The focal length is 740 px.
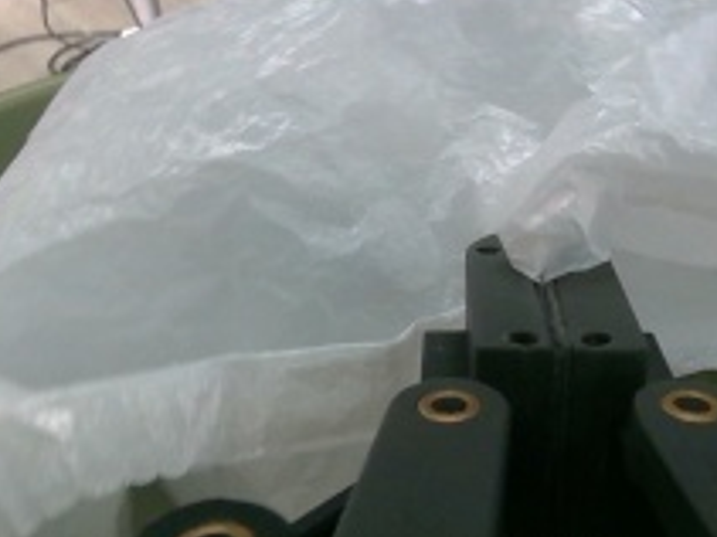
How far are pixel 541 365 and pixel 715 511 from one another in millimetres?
30

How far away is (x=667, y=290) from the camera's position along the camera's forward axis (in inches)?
4.90

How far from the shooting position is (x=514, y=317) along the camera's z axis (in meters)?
0.091

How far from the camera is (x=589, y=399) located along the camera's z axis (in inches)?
3.29

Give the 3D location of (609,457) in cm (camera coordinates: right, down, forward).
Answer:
(3.1, 2.3, 8.5)

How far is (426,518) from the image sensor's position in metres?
0.060

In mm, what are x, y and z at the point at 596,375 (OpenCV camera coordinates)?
(28, 13, 83)

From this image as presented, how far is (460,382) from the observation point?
80 mm

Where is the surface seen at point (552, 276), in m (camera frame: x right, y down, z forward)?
(0.028, 0.001, 0.105)

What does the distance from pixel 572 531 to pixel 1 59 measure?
2257 mm

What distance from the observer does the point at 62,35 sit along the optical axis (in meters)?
2.147

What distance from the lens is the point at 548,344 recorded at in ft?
0.277

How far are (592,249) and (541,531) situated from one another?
4.3cm

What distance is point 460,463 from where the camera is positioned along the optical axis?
0.220ft

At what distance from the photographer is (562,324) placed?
9.0 cm
